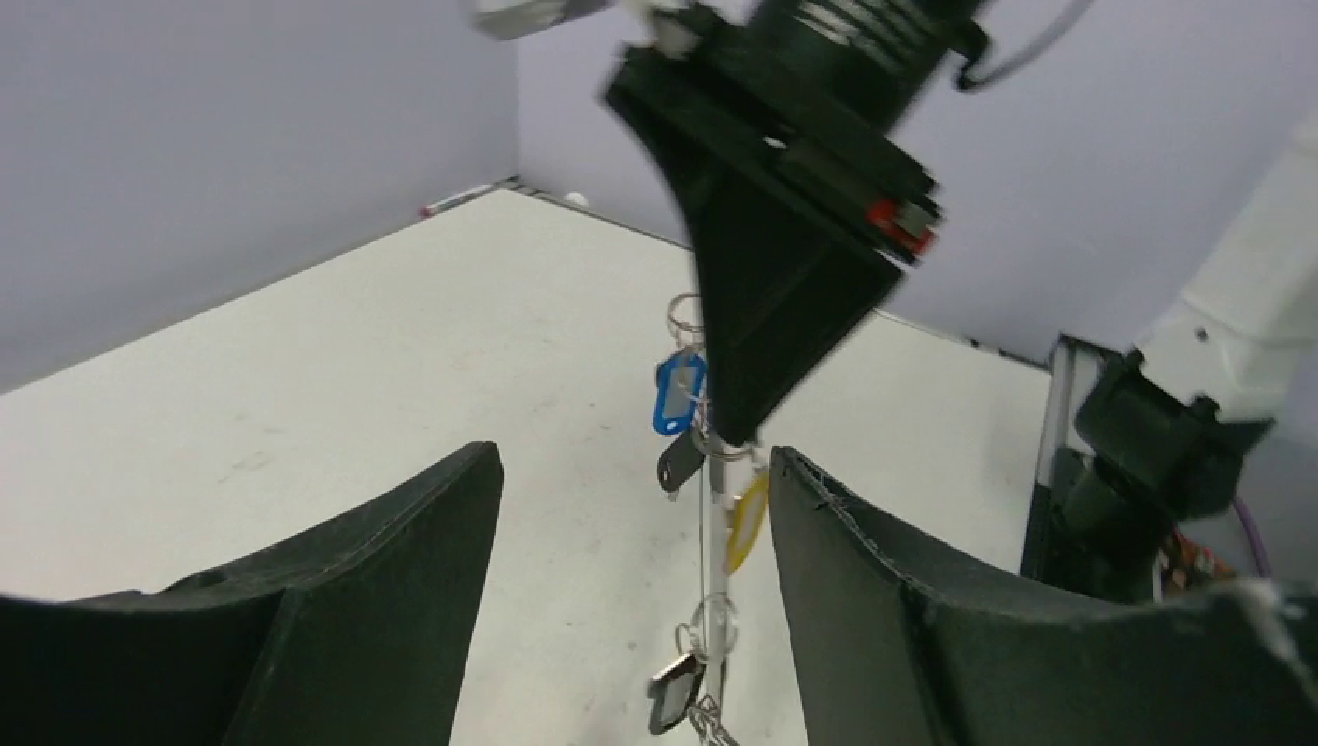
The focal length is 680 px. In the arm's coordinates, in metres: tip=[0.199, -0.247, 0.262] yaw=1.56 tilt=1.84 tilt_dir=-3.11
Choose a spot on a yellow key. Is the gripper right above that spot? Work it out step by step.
Yellow key: at (753, 504)
Going straight down, the gripper lands: below the image
Offset right in the image ≈ 0.045 m
Offset up in the image ≈ 0.053 m
Image right, in the arm's axes = (cos(yaw), sin(yaw)) = (cos(1.56), sin(1.56)) = (0.011, 1.000)
Image up, in the arm's axes = (-sin(yaw), cos(yaw)) = (-1.000, 0.011)
Move = offset right × image right + offset up × image up = 0.045 × (0.011, 1.000) + 0.053 × (-1.000, 0.011) = (-0.053, 0.046) m
Target = tip + move = (0.199, -0.247) + (-0.053, 0.046) = (0.146, -0.201) m
Length of the move = √((-0.053)² + 0.046²) = 0.070 m
Lined up (within 0.02 m)? 0.070 ≥ 0.02, so no
